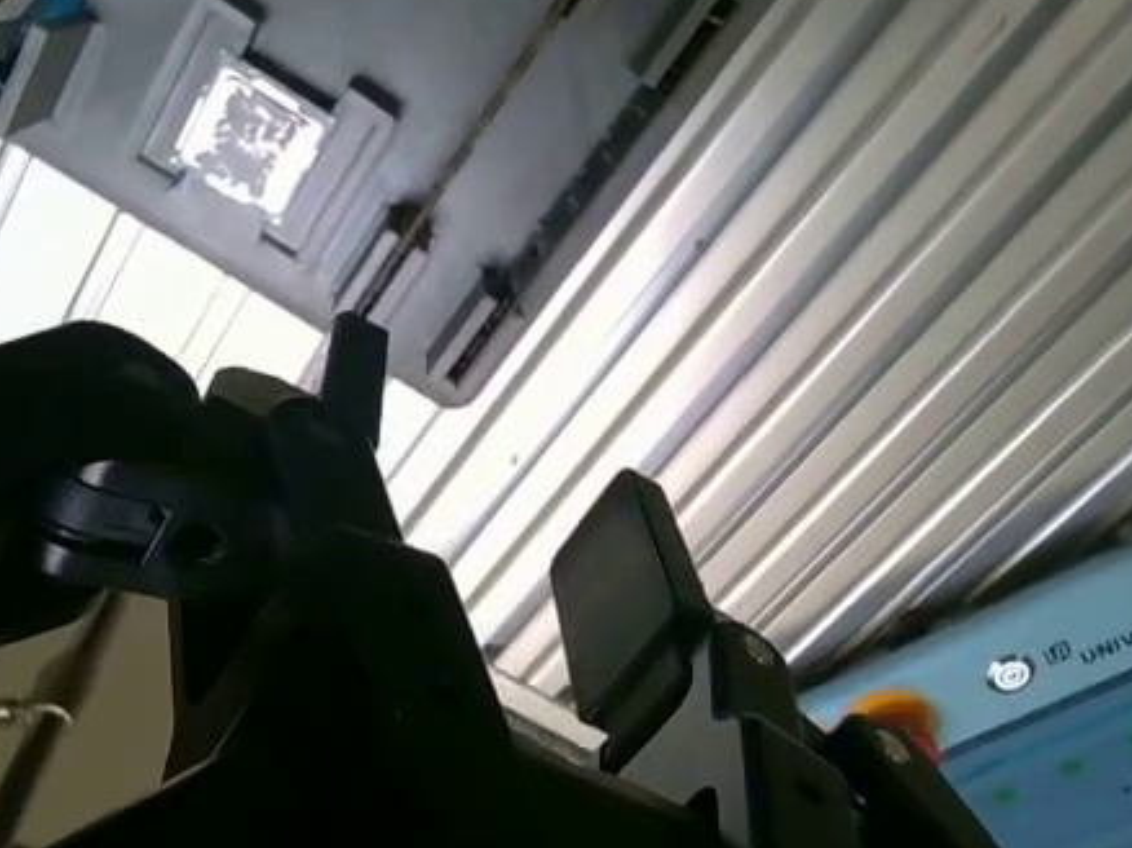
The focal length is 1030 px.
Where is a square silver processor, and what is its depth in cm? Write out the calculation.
Location: (251, 140)
Opposite edges: (194, 106), (309, 170)
Apparent size = √((309 - 194)² + (170 - 106)²) = 132 px
Real size ≈ 3.7 cm
Depth = focal length × real size / apparent size = 1030 × 3.7 / 132 = 28.9 cm
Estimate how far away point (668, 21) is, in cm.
29.2
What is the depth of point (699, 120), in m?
0.31
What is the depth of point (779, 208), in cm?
32.7
